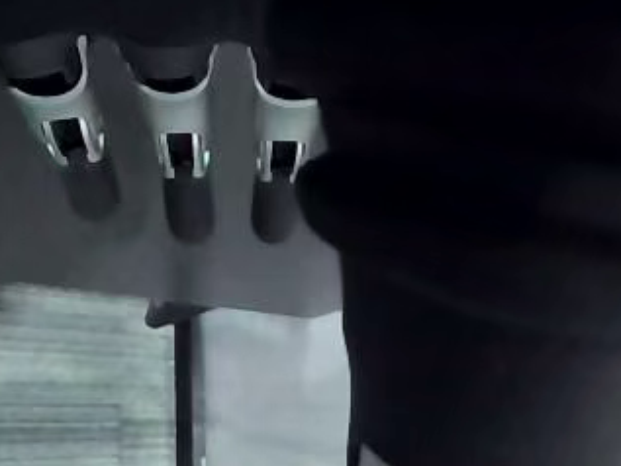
- camera-to-spot at pixel column 222, row 433 distance: 62.0 centimetres
- the spot at pixel column 255, row 380 depth (from camera): 58.8 centimetres
- spatial distance the spot at pixel column 261, row 435 to the spot at pixel column 382, row 335: 53.4 centimetres
- measured depth of the spot at pixel column 524, row 314: 5.9 centimetres
- measured depth of the spot at pixel column 382, row 335: 7.7 centimetres
- estimated depth of the spot at pixel column 261, row 435: 57.2 centimetres
- the spot at pixel column 555, row 459 distance from lens: 7.3 centimetres
- direct distance the spot at pixel column 518, row 423–the spot at pixel column 524, row 314: 1.9 centimetres
